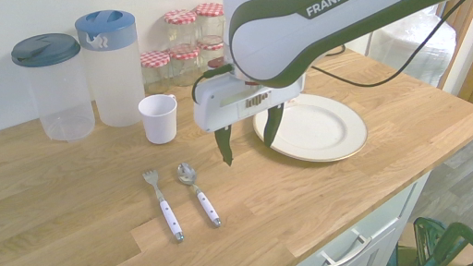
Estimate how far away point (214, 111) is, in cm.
53.6
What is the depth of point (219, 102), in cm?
53.6
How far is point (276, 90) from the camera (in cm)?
58.3
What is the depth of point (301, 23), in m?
0.34
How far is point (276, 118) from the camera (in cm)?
63.2
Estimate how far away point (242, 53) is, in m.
0.38
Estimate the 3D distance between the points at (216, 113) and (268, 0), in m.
0.22
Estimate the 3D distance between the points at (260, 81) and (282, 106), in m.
0.24
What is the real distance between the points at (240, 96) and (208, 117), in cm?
6.1
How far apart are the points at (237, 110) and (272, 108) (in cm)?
8.4
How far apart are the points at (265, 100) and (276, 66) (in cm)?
21.5
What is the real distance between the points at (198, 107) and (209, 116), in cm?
2.1
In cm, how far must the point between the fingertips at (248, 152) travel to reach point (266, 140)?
4.1
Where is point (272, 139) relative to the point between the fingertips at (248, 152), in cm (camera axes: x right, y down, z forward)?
4.3, -2.5, -0.2
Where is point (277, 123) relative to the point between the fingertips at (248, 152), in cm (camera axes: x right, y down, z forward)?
4.9, -5.3, -1.9
